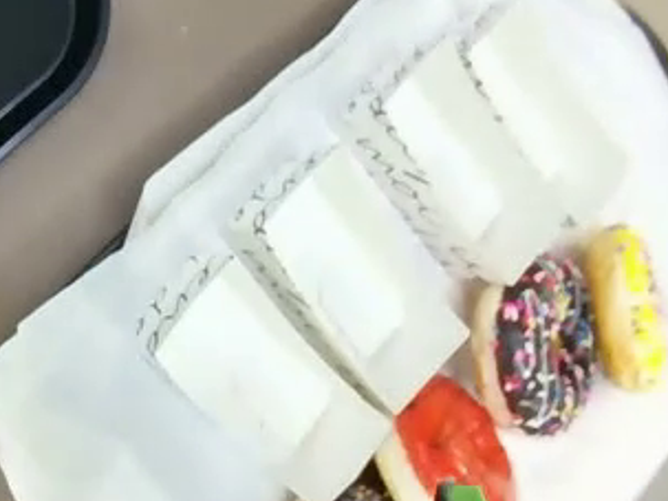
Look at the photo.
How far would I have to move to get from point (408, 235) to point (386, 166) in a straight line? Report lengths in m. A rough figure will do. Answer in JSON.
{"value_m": 0.03}
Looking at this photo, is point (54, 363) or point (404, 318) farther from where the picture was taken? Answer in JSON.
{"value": "point (404, 318)"}
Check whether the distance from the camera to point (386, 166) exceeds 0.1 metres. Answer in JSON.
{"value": true}
